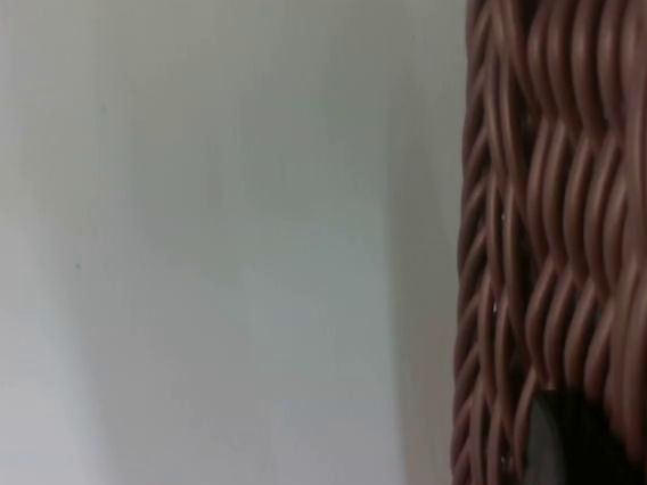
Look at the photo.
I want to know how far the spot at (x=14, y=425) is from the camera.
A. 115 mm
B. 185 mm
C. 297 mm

B.

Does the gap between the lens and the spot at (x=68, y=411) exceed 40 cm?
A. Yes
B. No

B.

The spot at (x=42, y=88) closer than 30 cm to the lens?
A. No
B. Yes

B.

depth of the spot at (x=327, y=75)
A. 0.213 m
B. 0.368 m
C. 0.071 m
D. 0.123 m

A.

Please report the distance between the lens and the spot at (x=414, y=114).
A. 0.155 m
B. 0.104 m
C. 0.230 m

C.

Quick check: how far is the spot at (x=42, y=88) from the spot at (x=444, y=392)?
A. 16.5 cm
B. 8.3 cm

A.

